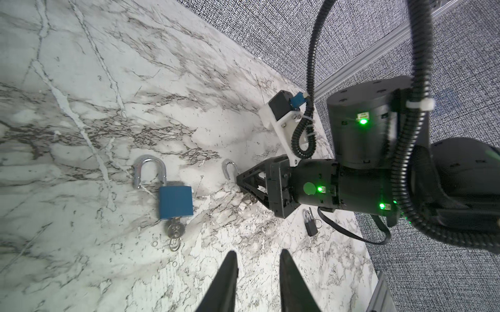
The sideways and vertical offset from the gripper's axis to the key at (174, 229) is 9 centimetres left and 7 centimetres down.
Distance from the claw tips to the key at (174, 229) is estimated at 14 centimetres.
